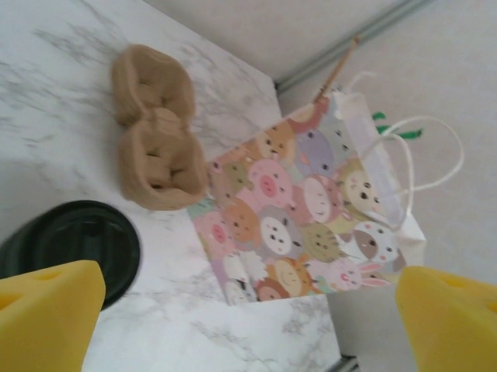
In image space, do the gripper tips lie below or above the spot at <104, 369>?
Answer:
The gripper tips appear above the spot at <104, 369> in the photo.
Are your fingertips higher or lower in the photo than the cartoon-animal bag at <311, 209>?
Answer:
In the photo, the fingertips appear lower than the cartoon-animal bag at <311, 209>.
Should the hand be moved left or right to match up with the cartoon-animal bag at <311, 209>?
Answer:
From what I can see, right.
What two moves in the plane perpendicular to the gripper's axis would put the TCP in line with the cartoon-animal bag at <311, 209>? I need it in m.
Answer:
Move 0.065 m right and 0.117 m down.
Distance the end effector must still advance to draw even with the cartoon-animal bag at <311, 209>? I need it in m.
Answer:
I'd say 0.212 m.
